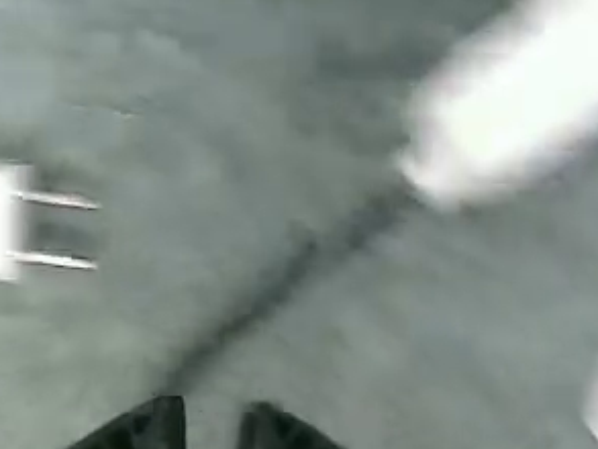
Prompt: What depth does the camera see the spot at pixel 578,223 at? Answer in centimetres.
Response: 19.9 cm or so.

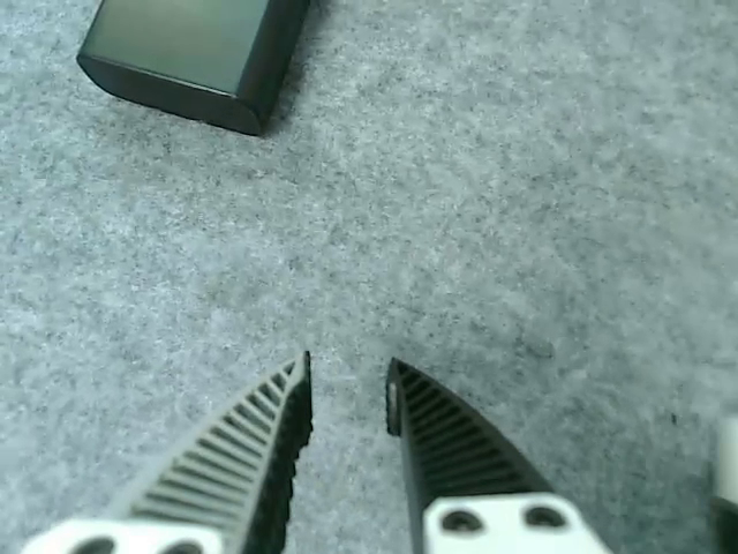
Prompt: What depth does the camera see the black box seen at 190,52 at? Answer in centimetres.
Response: 15.5 cm or so.

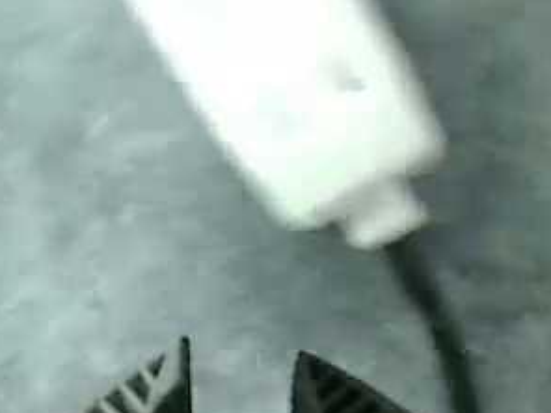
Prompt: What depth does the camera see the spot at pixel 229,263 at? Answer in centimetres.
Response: 13.9 cm or so.

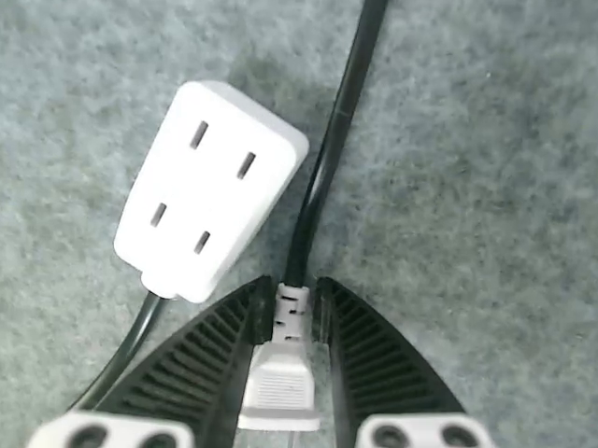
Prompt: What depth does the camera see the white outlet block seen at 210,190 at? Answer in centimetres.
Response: 11.0 cm or so.

